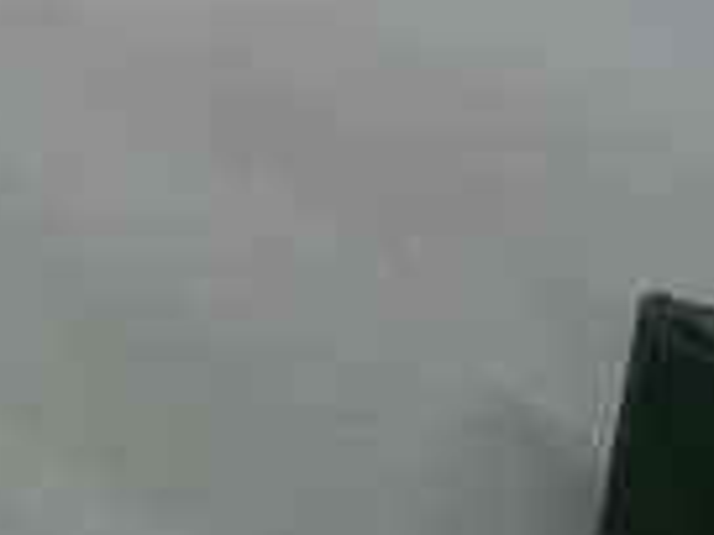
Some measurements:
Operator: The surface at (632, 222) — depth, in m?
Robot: Approx. 0.131 m.
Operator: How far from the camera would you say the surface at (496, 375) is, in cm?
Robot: Approx. 11.8 cm.
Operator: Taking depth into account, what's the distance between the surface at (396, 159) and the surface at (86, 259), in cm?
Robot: Approx. 3.6 cm.
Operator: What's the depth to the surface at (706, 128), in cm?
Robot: Approx. 13.9 cm.
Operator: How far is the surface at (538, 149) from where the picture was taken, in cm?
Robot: Approx. 13.3 cm.
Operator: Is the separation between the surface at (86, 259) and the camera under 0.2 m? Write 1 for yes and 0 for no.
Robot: 1
